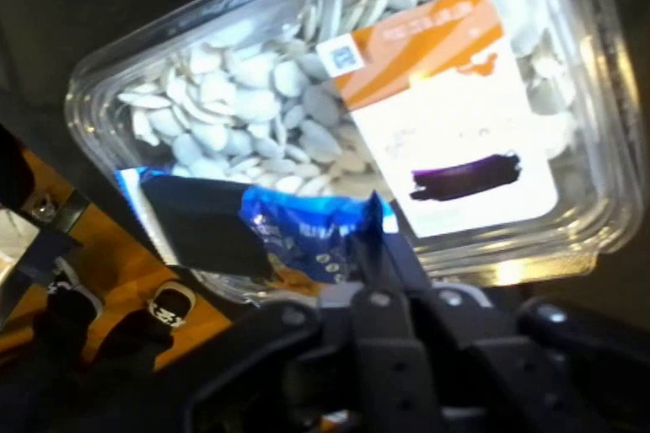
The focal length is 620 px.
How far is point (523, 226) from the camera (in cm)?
21.1
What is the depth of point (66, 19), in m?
0.292
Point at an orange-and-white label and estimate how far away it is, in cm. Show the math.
Position in the image: (431, 87)
Edge pixels: (372, 152), (526, 93)
Span in the image = sqrt((526 - 372)^2 + (152 - 93)^2) = 165 px
Actual span ≈ 5.0 cm
Distance = focal length * actual span / span in the image = 620 * 5.0 / 165 = 18.8 cm
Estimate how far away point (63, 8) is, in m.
0.288
